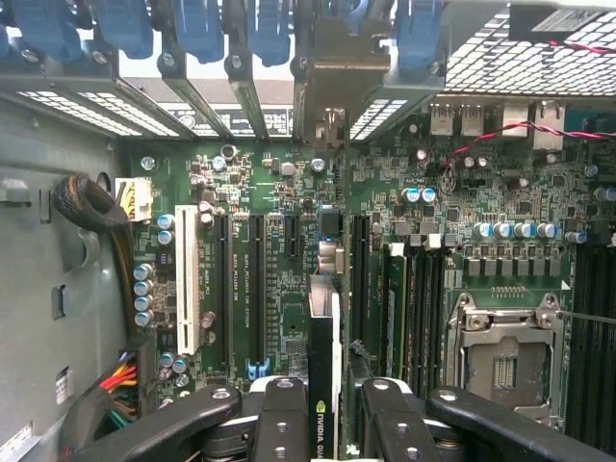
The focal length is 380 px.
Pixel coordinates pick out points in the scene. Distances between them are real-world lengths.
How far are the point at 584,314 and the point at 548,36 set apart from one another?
20.8cm

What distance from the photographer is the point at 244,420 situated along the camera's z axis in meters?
0.09

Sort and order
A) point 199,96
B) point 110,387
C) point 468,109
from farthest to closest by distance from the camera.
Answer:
point 468,109
point 110,387
point 199,96

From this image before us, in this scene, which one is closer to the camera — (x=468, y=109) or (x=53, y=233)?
(x=53, y=233)

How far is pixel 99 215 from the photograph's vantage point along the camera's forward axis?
6.59 inches

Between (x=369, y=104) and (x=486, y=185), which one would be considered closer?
(x=369, y=104)

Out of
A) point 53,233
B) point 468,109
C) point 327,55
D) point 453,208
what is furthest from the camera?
point 453,208

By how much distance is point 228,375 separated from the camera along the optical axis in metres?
0.23

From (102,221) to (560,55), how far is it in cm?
19.8

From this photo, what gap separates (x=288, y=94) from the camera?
13.8cm

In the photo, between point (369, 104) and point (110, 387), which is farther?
point (110, 387)

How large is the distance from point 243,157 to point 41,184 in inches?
4.08

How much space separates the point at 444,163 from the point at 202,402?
0.18 m

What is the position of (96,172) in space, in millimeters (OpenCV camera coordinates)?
(-111, -33, 198)

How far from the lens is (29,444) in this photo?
0.484 ft

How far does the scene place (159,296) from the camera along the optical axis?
0.23m

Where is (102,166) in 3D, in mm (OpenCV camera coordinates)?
(-111, -37, 203)

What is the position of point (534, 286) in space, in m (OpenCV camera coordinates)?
(0.144, 0.032, 0.238)

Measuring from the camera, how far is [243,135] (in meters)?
0.21

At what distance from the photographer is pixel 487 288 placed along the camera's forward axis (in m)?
0.24

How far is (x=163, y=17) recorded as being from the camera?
0.336 feet

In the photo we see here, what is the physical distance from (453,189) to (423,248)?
4.3 centimetres
